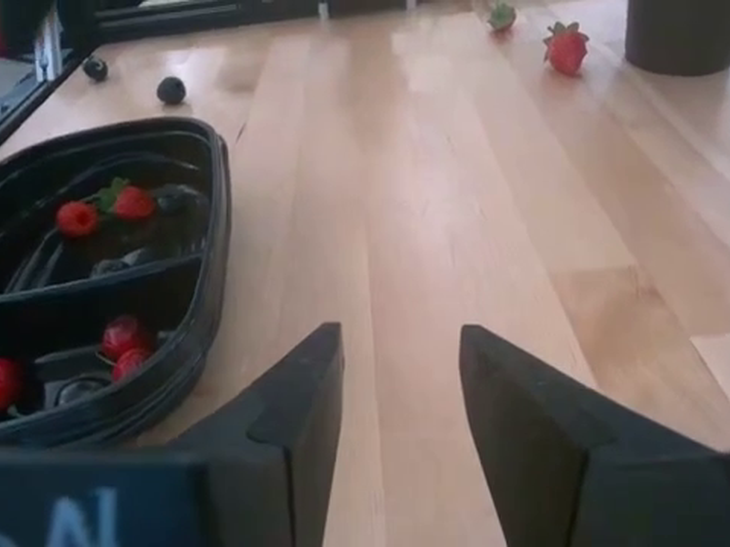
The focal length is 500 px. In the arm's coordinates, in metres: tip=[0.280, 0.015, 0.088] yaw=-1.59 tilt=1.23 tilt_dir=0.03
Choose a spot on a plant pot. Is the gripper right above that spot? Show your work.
Plant pot: at (686, 37)
Going straight down, the gripper lands at: (424, 537)
Offset right in the image ≈ 0.232 m
Offset up in the image ≈ 0.331 m
Image right, in the arm's axes = (cos(yaw), sin(yaw)) = (cos(-1.59), sin(-1.59)) = (-0.019, -1.000)
Image up, in the arm's axes = (-sin(yaw), cos(yaw)) = (1.000, -0.019)
Move = offset right · image right + offset up · image up = 0.232 · (-0.019, -1.000) + 0.331 · (1.000, -0.019) = (0.327, -0.238) m
Target = tip + move = (0.280, 0.015) + (0.327, -0.238) = (0.607, -0.223) m
Length of the move = √(0.327² + (-0.238)²) = 0.404 m
Lined up (within 0.02 m)? 0.404 ≥ 0.02, so no
